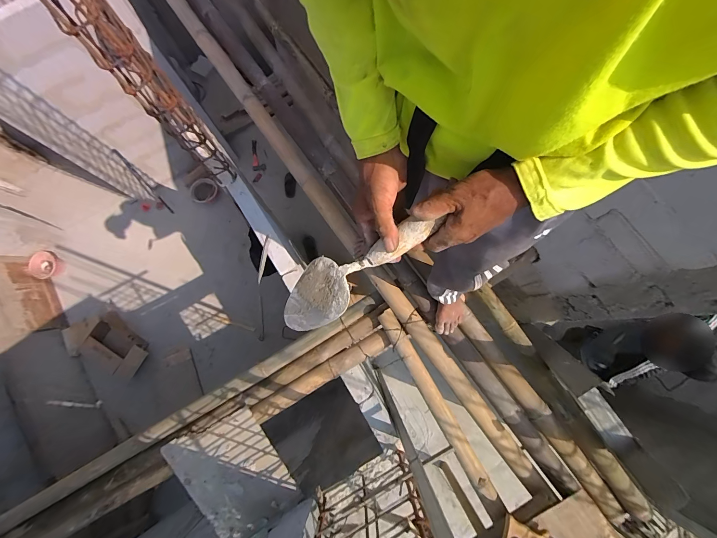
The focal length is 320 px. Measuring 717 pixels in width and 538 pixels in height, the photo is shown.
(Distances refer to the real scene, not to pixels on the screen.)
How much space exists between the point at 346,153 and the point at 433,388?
3.181 feet

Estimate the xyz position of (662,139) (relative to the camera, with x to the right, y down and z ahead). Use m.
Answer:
(0.239, -0.102, 0.250)

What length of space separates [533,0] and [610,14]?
41 millimetres

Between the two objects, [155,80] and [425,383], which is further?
[425,383]

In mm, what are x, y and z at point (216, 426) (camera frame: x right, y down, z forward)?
(-526, 585, 1184)

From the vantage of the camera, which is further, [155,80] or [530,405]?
[530,405]

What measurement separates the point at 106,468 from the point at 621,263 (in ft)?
6.08

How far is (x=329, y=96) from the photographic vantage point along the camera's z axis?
1381 millimetres

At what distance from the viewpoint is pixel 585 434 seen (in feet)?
3.48

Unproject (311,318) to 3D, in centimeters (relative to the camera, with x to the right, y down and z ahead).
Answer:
(-6.3, 6.6, 42.3)

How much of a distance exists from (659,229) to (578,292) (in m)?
0.45

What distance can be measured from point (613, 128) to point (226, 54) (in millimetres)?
1593

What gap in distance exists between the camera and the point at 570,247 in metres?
1.06

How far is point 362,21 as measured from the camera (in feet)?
1.00

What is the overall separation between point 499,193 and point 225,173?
4.375ft

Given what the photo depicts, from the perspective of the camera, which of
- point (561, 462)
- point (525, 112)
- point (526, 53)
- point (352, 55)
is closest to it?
point (526, 53)

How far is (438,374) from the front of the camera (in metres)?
1.13

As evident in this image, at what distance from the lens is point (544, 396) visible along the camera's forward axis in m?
1.10

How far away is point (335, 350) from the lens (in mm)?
1232

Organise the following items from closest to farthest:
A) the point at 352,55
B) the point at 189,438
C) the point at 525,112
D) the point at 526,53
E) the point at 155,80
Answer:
the point at 526,53
the point at 525,112
the point at 352,55
the point at 155,80
the point at 189,438

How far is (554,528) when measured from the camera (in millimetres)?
917

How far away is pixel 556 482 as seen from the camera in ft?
3.31
